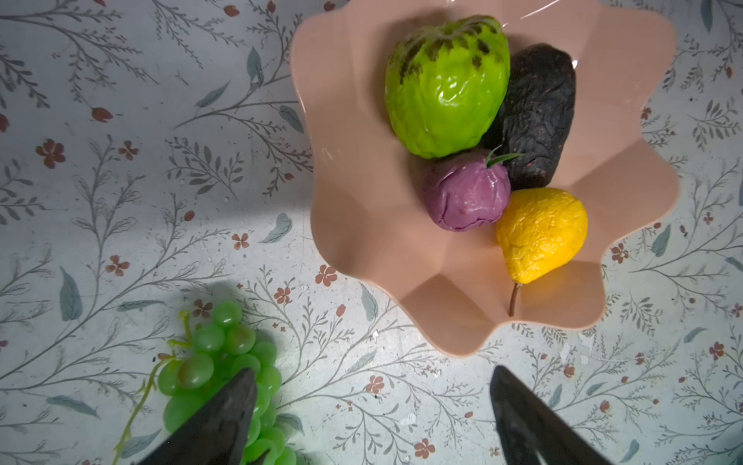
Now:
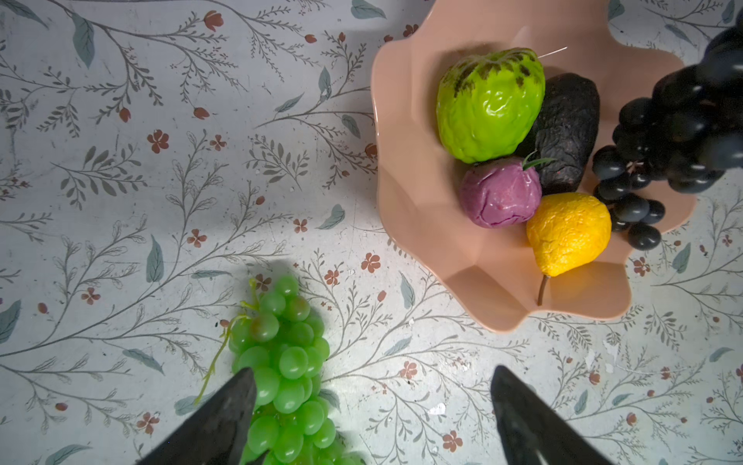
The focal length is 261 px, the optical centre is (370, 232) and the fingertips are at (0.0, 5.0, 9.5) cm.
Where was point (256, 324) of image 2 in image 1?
[185, 369]
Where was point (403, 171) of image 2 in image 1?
[348, 174]
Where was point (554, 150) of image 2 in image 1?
[524, 139]
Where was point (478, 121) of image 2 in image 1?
[430, 113]
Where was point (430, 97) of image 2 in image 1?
[379, 80]
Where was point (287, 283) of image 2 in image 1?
[226, 311]
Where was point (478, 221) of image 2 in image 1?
[441, 224]
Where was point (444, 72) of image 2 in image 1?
[391, 49]
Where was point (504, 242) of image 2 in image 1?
[473, 244]
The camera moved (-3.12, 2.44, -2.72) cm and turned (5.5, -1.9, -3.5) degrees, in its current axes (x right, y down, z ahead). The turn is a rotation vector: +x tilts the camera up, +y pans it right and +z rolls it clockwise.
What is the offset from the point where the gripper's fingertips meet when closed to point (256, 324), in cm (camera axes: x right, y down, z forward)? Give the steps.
Match in image 1: (185, 369)
Lens distortion: small
Corrected for the turn = (185, 369) rotated by (-5.5, 1.9, 3.5) degrees = (179, 387)
Disparity in x = 179 − 256 = -77 px
Pixels from centre = 179 − 370 = -191 px
Depth = (focal length × move right − pixels from centre × move ahead) / disparity = (261 × (-3.12) − (-191) × (-2.72)) / (-77) = (-814.32 − 519.52) / (-77) = -1333.84 / (-77) = 17.3 cm
Right of the camera ≈ -7.6 cm
Down from the camera ≈ 5.8 cm
From the fingertips = (right, down, depth) − fingertips = (-7.6, 5.8, 17.3) − (0.0, 5.0, 9.5) = (-7.6, 0.8, 7.8) cm
If I closed now, would that point be between the fingertips? no
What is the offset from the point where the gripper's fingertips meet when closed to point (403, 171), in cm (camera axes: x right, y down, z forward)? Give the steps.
Match in image 1: (348, 174)
Lens distortion: small
Corrected for the turn = (348, 174) rotated by (-5.5, 1.9, 3.5) degrees = (360, 199)
Disparity in x = 360 − 403 = -43 px
Pixels from centre = 360 − 370 = -10 px
Depth = (focal length × move right − pixels from centre × move ahead) / disparity = (261 × (-3.12) − (-10) × (-2.72)) / (-43) = (-814.32 − 27.2) / (-43) = -841.52 / (-43) = 19.6 cm
Right of the camera ≈ 2.4 cm
Down from the camera ≈ -4.2 cm
From the fingertips = (right, down, depth) − fingertips = (2.4, -4.2, 19.6) − (0.0, 5.0, 9.5) = (2.4, -9.2, 10.1) cm
If I closed now, would that point be between the fingertips? no
